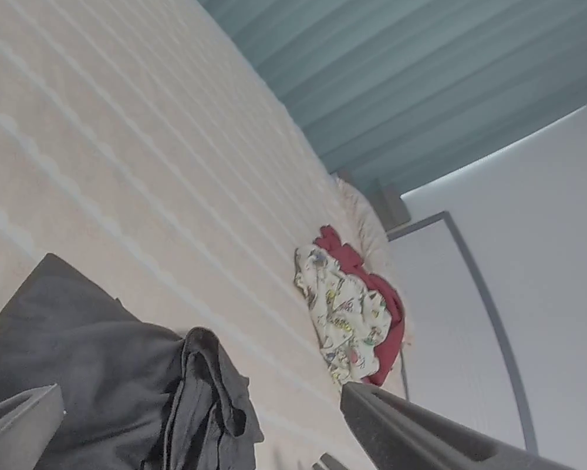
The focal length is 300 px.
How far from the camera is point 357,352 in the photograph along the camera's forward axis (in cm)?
60.1

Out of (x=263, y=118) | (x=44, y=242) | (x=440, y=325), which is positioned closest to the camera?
(x=44, y=242)

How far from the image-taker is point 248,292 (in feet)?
1.463

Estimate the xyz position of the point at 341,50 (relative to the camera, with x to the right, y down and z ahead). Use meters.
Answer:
(0.279, -0.890, 1.411)

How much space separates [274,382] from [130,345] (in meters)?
0.271

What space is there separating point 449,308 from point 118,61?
1.492 metres

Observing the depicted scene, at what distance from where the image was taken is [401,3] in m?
1.255

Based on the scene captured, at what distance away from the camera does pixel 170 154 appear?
404 mm

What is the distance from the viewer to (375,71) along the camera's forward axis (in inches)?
58.59

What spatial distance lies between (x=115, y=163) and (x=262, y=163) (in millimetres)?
453

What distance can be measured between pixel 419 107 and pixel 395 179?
0.492 m

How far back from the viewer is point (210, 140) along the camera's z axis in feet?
1.754

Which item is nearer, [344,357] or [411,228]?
[344,357]

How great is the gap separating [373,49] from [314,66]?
30.4 cm

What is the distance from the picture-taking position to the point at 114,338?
0.189 meters

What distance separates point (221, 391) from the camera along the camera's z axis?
0.800 ft

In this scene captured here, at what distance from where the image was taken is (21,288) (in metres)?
0.154

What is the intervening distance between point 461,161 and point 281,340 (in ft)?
6.120

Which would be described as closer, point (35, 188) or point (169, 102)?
point (35, 188)

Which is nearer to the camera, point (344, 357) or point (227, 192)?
point (227, 192)

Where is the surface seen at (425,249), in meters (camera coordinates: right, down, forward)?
(0.720, 0.074, 1.669)

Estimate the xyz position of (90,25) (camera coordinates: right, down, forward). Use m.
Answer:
(-0.292, -0.339, 0.347)

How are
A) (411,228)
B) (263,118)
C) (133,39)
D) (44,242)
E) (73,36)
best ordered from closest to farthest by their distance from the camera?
(44,242) → (73,36) → (133,39) → (263,118) → (411,228)
